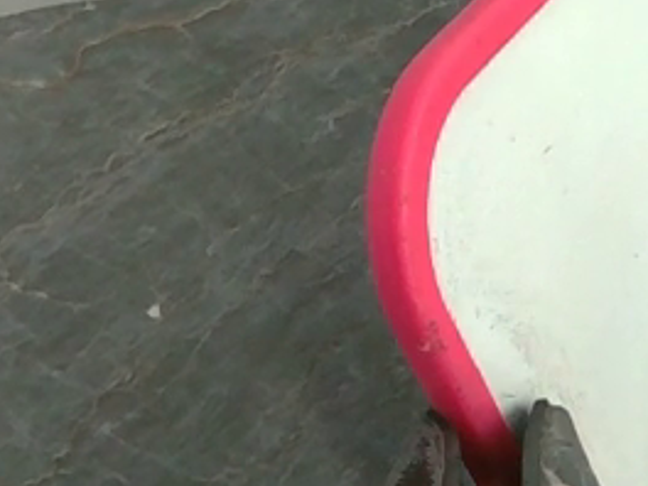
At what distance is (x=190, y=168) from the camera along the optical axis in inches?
14.63

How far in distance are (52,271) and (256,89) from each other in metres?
0.10

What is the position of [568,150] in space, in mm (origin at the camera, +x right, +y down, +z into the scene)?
(36, -13, 152)

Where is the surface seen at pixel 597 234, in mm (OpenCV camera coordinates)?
(41, -1, 156)

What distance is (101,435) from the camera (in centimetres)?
31.3

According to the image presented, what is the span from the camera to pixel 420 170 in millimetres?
130

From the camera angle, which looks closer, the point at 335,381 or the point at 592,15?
the point at 592,15

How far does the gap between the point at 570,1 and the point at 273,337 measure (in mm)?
206

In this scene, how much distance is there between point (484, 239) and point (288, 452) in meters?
0.20

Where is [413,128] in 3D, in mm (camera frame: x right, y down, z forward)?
(11, -14, 130)

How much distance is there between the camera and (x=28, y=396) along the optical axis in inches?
12.42

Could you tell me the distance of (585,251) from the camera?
15.4 cm

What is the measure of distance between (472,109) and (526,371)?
36mm

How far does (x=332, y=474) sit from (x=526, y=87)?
199mm

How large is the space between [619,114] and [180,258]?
0.690 feet

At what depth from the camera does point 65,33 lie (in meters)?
0.39

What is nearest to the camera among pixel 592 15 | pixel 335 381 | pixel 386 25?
pixel 592 15

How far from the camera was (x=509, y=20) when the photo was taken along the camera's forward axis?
5.65 inches

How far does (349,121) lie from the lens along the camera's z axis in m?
0.40

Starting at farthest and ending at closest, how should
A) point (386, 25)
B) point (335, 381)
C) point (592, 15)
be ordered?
point (386, 25)
point (335, 381)
point (592, 15)

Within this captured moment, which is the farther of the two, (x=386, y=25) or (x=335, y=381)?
(x=386, y=25)

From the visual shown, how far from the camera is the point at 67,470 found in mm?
305
